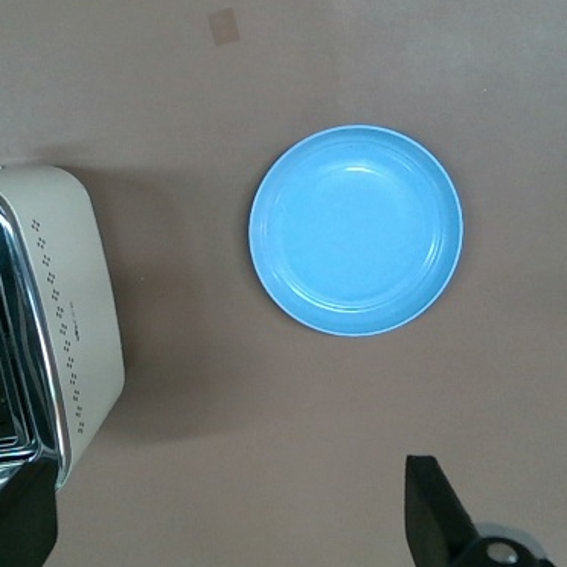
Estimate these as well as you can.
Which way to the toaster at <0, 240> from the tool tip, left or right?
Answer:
Left.
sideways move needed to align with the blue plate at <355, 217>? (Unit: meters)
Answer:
Close to 0.090m right.
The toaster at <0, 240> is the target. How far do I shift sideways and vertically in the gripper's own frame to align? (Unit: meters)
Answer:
Shift 0.171m left and 0.046m up.
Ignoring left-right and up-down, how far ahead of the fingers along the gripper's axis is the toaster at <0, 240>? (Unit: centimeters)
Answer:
Roughly 23.3cm.
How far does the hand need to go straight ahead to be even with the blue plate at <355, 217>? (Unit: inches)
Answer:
It's 16.0in.
